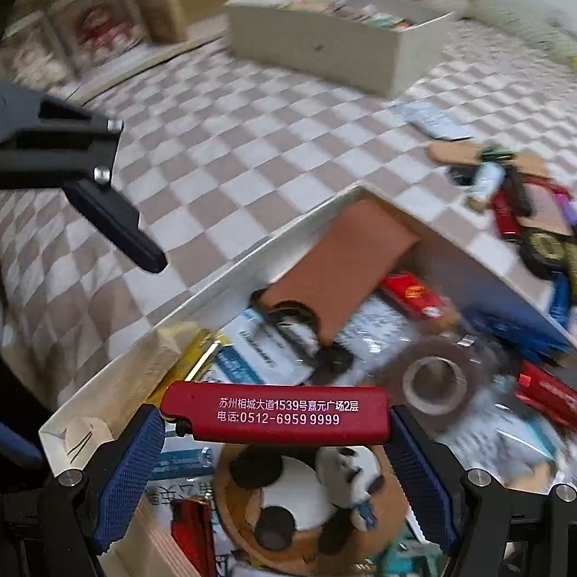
| the red lighter at (239,413) span across | 1.9 centimetres |
| the white box at (379,61) z-depth | 33.1 centimetres |
| the red lighter at (239,413) z-depth | 10.8 centimetres |
